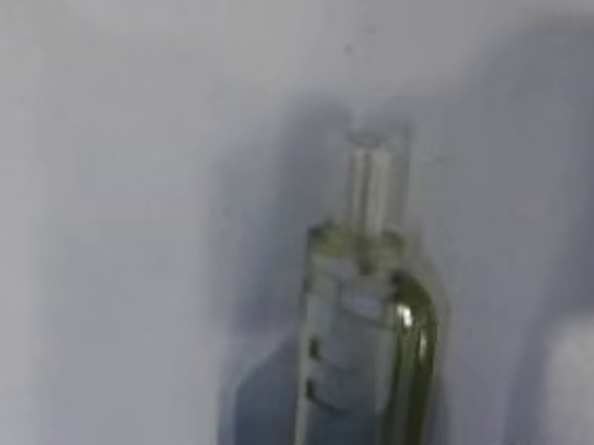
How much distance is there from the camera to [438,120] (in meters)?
0.11

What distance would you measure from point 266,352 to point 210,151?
2.5cm

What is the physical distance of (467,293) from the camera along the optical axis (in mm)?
118

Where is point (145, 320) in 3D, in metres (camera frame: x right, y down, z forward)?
(-0.018, 0.012, 0.123)

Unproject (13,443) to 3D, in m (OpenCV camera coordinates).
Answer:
(-0.035, 0.028, 0.129)

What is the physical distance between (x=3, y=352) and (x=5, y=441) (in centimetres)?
1.2

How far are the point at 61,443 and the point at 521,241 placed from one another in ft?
0.20

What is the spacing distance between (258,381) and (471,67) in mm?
45

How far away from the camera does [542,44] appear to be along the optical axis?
4.35 inches

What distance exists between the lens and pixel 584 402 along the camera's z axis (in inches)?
4.74

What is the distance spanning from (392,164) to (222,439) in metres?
0.04

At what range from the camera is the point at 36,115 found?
0.387ft

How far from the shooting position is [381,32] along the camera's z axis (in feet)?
0.37

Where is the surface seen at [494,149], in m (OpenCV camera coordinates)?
(0.022, -0.008, 0.114)

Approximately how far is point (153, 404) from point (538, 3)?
0.07 meters

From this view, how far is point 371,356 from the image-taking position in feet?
0.37

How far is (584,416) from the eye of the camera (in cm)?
12.1

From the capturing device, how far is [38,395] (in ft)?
0.42
